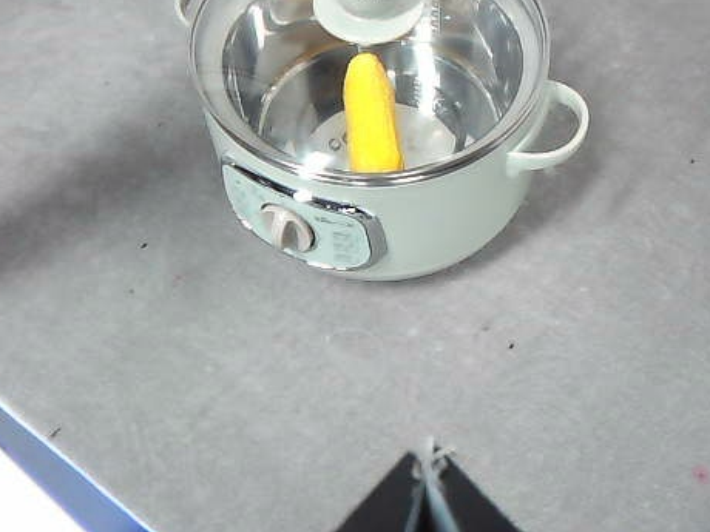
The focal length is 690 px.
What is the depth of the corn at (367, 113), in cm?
53.5
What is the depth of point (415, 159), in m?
0.560
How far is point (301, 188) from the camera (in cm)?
43.2
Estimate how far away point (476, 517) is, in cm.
10.2
